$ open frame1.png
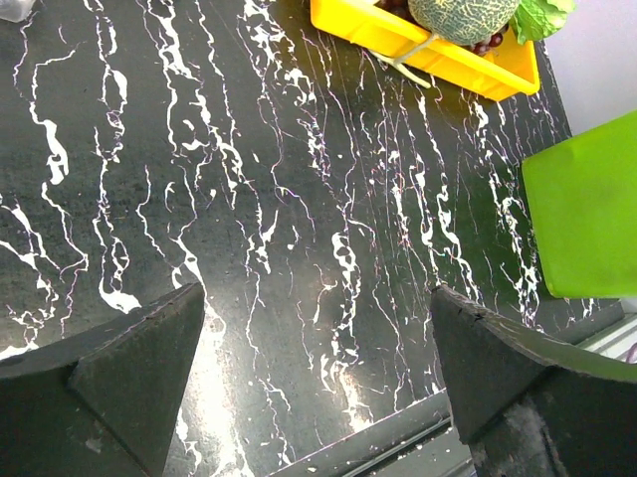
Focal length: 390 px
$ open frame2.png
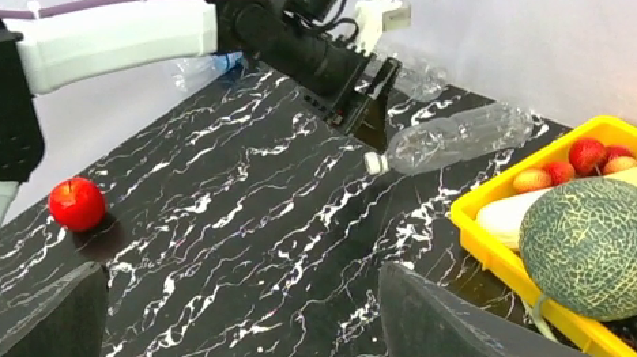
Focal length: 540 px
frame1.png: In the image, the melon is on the right.
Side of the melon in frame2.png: right.
